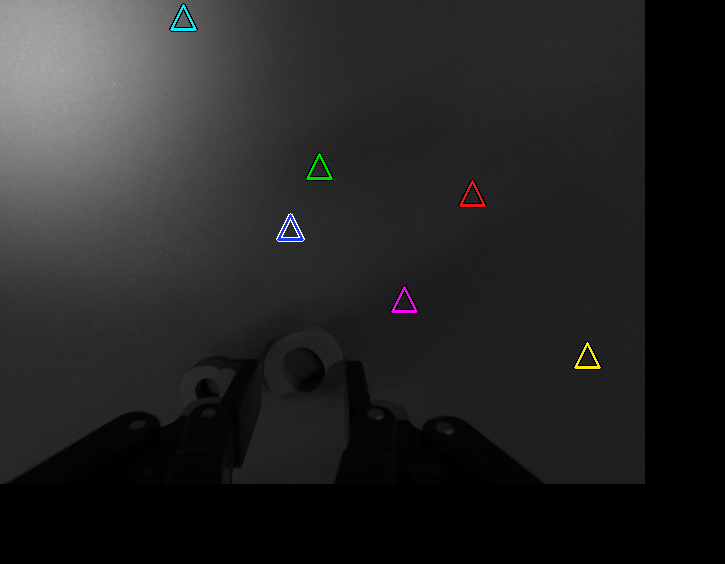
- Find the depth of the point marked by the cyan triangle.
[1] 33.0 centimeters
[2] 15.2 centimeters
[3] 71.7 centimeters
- 2
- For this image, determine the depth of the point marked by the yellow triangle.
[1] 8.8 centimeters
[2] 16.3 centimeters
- 2
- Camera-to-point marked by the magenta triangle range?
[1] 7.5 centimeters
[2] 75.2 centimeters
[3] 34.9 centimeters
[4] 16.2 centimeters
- 4
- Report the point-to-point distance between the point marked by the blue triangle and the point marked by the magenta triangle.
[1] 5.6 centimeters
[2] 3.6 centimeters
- 1
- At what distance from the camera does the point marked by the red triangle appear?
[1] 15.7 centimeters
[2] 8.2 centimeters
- 1
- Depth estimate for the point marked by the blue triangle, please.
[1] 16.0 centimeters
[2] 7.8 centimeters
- 1
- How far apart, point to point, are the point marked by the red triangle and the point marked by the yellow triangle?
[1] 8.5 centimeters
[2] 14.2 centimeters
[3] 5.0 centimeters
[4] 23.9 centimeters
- 1
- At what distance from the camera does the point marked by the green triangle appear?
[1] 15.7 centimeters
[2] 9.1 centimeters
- 1
